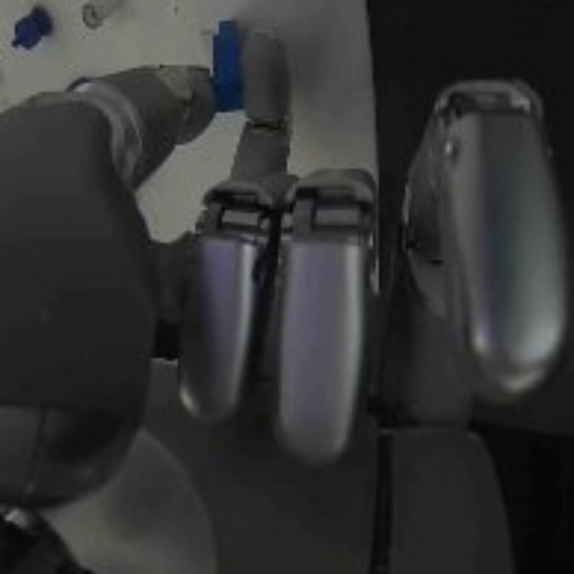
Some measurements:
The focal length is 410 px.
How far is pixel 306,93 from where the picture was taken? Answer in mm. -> 143 mm
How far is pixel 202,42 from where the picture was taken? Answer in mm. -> 140 mm
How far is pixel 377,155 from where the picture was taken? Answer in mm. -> 155 mm
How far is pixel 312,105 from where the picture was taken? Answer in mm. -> 146 mm
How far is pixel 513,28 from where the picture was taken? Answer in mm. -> 109 mm
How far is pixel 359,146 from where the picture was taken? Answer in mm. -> 152 mm
